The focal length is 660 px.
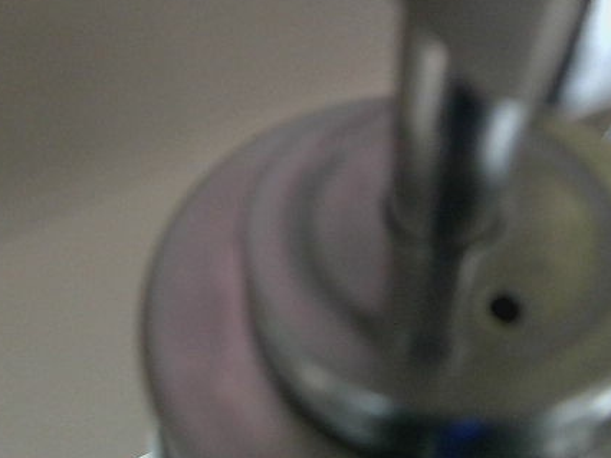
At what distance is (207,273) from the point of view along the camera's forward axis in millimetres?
156

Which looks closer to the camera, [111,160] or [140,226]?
[111,160]

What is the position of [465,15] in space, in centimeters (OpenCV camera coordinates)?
(2.2, -3.0, 9.1)

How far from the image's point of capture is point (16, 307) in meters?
0.461

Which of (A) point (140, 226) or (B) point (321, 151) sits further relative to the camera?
(A) point (140, 226)

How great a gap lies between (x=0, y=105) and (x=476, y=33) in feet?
0.845

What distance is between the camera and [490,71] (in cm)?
9.5

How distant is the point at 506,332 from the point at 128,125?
0.864 ft

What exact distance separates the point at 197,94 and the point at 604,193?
0.245 meters

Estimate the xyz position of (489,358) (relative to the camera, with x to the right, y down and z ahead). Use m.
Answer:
(0.035, 0.025, 0.129)

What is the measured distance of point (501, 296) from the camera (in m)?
0.137

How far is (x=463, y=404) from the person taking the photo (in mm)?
123

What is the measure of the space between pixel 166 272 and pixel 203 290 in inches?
0.41

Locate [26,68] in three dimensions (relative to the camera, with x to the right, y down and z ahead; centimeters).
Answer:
(-11.8, -6.8, 28.2)

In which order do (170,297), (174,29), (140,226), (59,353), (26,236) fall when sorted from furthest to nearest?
(59,353), (140,226), (26,236), (174,29), (170,297)

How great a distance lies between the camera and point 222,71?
1.127 ft

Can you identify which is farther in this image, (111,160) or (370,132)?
(111,160)

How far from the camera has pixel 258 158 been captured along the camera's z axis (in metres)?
0.183

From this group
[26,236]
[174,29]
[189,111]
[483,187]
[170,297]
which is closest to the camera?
[483,187]

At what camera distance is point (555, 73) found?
0.092 meters

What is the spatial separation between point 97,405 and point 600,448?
68.0 centimetres

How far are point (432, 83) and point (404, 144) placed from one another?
19 mm

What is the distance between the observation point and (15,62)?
0.907 ft
